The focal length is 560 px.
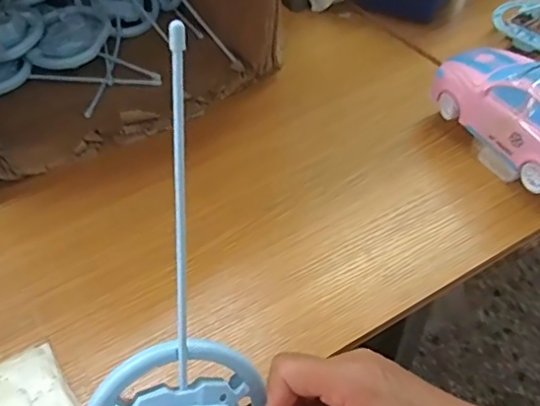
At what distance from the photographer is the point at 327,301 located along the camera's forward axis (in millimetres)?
459

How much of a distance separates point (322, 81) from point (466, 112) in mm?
194

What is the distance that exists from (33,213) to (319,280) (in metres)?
0.290

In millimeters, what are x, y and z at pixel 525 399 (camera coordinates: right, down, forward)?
(531, 412, 1159)

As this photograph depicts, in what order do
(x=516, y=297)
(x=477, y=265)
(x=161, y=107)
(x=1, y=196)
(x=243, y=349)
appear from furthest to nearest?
1. (x=516, y=297)
2. (x=161, y=107)
3. (x=1, y=196)
4. (x=477, y=265)
5. (x=243, y=349)

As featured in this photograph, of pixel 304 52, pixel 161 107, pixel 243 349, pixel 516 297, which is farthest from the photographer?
pixel 516 297

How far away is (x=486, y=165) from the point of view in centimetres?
55.1

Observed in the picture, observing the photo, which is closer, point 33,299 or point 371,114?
point 33,299

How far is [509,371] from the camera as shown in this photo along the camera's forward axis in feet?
3.930

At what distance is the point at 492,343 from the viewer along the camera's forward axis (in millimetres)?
1239

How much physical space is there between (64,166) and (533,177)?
0.446m

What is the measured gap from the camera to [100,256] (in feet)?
1.690

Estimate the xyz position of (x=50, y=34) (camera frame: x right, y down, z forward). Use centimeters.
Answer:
(-26.1, -19.7, 67.6)

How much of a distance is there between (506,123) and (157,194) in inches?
12.83

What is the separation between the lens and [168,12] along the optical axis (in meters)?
0.760

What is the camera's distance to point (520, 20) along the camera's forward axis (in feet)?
2.222

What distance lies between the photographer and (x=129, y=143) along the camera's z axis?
0.598 metres

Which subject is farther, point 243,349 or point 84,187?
point 84,187

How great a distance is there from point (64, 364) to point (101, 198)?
7.13 inches

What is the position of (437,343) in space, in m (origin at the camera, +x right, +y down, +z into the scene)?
(0.366, 0.311, 1.226)

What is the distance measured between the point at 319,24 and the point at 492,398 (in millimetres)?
859

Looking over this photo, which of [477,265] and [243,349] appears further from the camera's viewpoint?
[477,265]

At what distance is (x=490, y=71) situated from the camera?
53.7 cm
